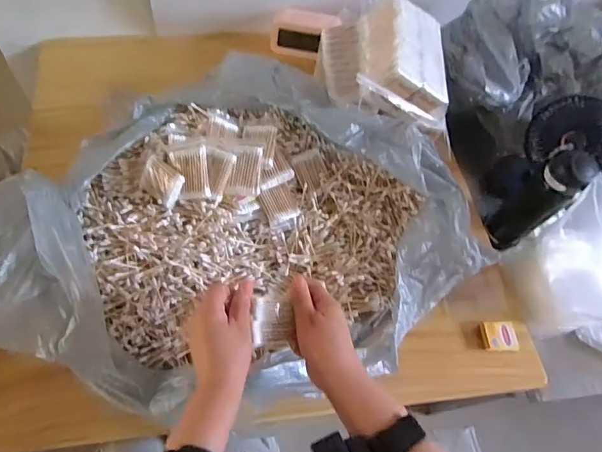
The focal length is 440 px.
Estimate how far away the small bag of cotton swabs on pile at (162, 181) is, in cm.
65.1
